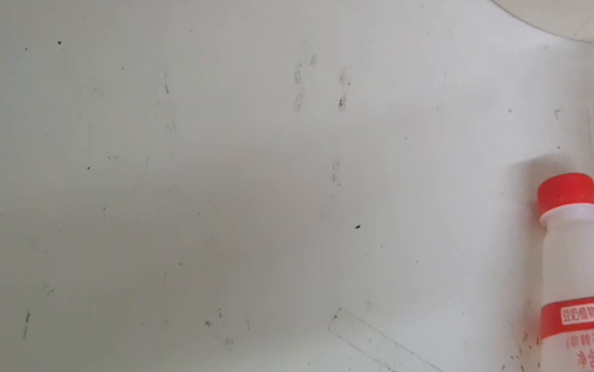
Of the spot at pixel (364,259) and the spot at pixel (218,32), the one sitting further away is the spot at pixel (218,32).
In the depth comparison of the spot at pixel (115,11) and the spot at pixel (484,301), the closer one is the spot at pixel (484,301).
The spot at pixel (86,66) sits 30.5 centimetres from the camera.
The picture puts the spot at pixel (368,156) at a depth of 27.0 centimetres.
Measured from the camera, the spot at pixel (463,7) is 29.1 centimetres away.
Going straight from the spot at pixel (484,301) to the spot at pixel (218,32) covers 20.5 centimetres.
